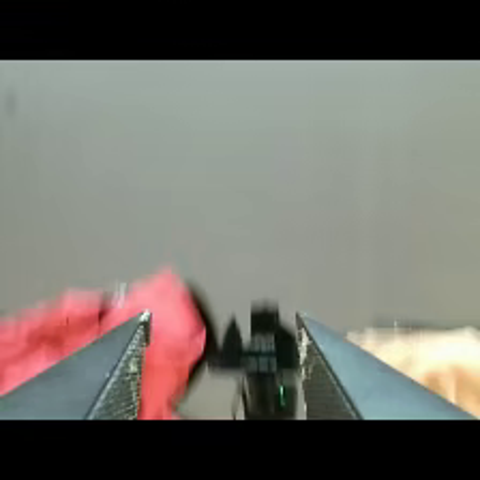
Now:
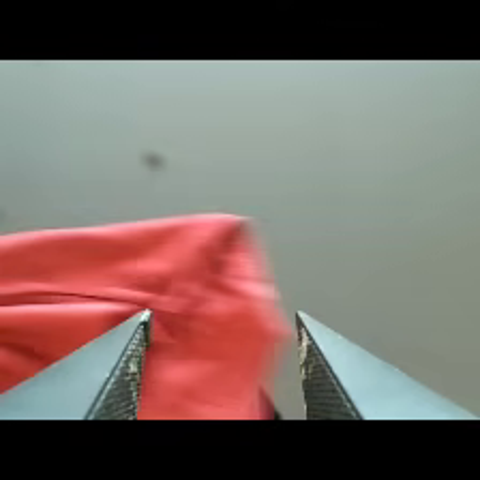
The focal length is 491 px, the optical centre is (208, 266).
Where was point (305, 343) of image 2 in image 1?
on the gripper
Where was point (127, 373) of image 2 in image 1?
on the gripper
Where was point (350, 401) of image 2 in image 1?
on the gripper
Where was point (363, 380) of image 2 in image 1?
on the gripper
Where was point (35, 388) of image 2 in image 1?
on the gripper
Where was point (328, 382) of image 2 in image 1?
on the gripper
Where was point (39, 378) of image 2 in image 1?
on the gripper
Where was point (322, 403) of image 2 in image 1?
on the gripper
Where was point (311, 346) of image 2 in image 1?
on the gripper
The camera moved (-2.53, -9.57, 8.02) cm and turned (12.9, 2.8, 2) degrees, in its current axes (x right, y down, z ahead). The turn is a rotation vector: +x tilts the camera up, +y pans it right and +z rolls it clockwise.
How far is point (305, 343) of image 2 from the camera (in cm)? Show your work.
Same point in image 1: it moves with the camera, so can't triangulate
Depth by eye ≈ 15.2 cm
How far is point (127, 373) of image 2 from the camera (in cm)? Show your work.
Same point in image 1: it moves with the camera, so can't triangulate
Depth by eye ≈ 13.9 cm
